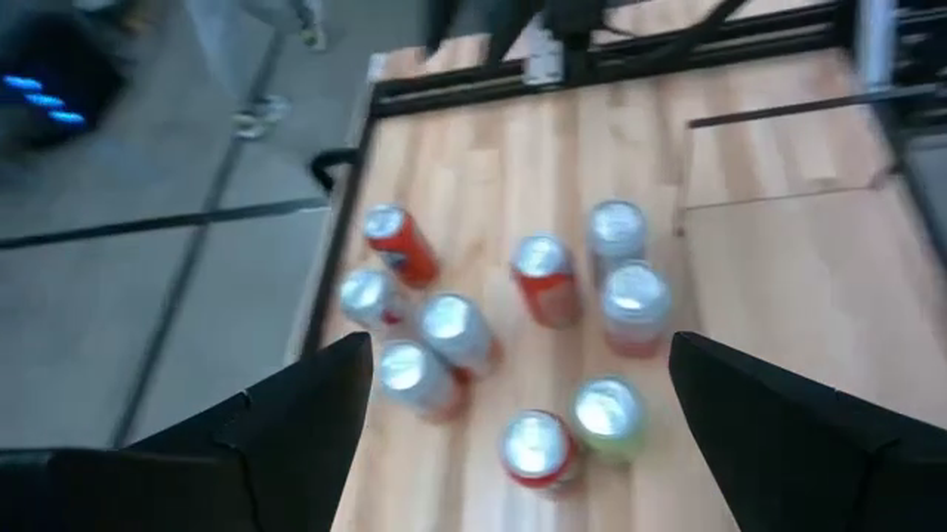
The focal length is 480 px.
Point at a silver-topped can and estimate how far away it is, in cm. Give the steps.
Pixel: (610, 414)
Opposite edges: (573, 418), (645, 418)
Span in pixels = 645 - 573 = 72 px
Physical span: about 5.8 cm
Depth = focal length * physical span / span in pixels = 480 * 5.8 / 72 = 38.7 cm
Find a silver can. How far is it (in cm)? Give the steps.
Pixel: (616, 237)
Opposite edges: (588, 243), (645, 243)
Span in pixels = 645 - 588 = 57 px
Physical span: about 5.9 cm
Depth = focal length * physical span / span in pixels = 480 * 5.9 / 57 = 49.7 cm
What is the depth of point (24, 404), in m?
1.82
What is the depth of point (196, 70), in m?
2.99
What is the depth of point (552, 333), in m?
0.58
